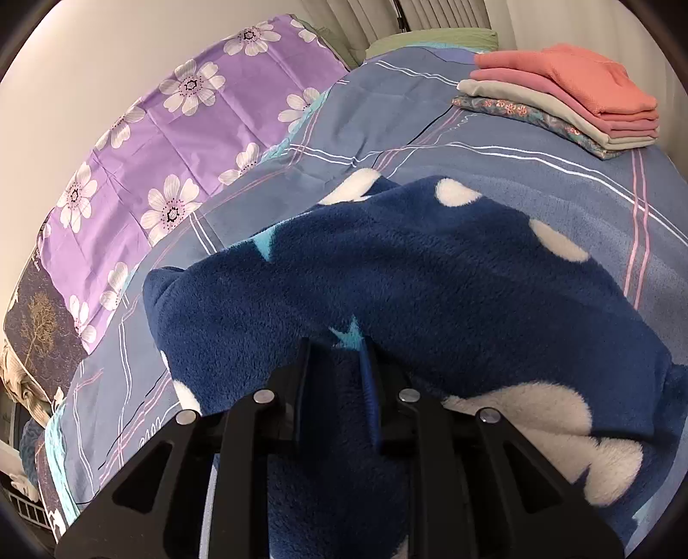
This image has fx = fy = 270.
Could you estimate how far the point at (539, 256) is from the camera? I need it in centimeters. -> 9.4
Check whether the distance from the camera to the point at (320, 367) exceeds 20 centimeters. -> No
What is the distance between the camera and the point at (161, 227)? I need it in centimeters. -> 70.3
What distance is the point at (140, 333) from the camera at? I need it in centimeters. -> 41.7
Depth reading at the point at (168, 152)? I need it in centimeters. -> 67.4
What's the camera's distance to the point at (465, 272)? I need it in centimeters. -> 10.1
